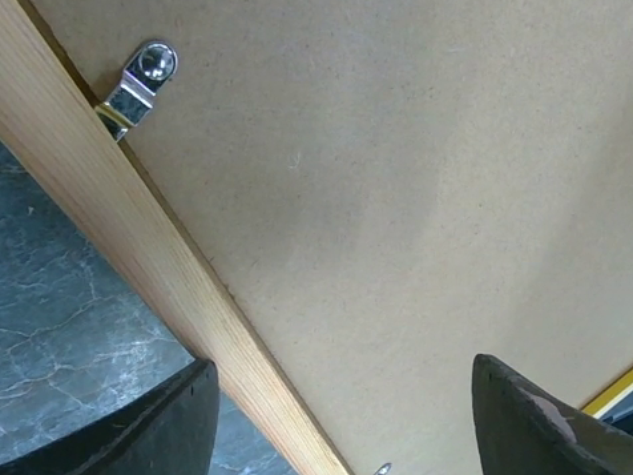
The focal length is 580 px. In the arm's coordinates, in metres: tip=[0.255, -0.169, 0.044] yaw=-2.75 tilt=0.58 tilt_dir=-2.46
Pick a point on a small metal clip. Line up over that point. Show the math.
Small metal clip: pixel (150, 68)
Where the gripper would land: (285, 299)
Error right in the picture ≈ -0.023 m
Error up in the picture ≈ 0.072 m
Picture right, in the arm's axes = (cos(yaw), sin(yaw)) = (cos(-2.75), sin(-2.75)) = (-0.924, -0.382)
Picture up, in the arm's axes = (-sin(yaw), cos(yaw)) = (0.382, -0.924)
Move = error right · picture right + error up · picture up = -0.023 · (-0.924, -0.382) + 0.072 · (0.382, -0.924) = (0.049, -0.058) m
Goal = tip + move = (0.255, -0.169) + (0.049, -0.058) = (0.304, -0.227) m
Length of the move = √(0.049² + (-0.058)²) = 0.076 m
Lined up before the move (within 0.02 m)? 0.076 ≥ 0.02, so no
